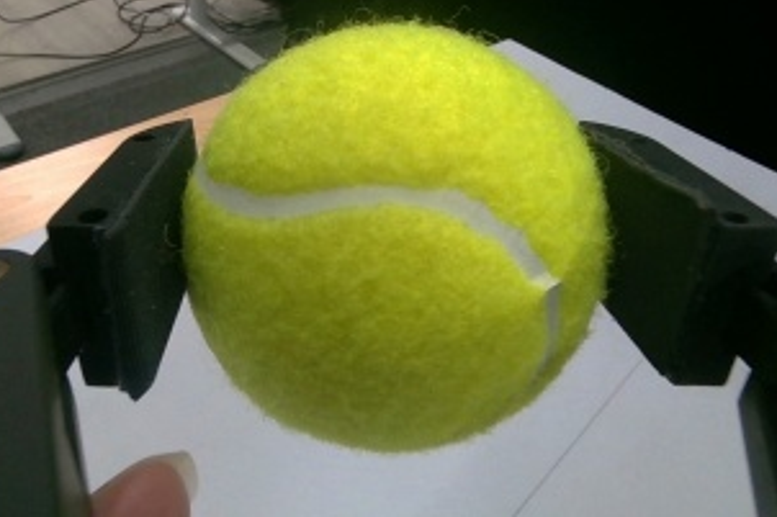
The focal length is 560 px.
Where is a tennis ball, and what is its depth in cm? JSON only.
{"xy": [394, 235], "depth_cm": 7.5}
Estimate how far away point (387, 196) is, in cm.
7.6
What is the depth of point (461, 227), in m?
0.076
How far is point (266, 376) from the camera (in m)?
0.085
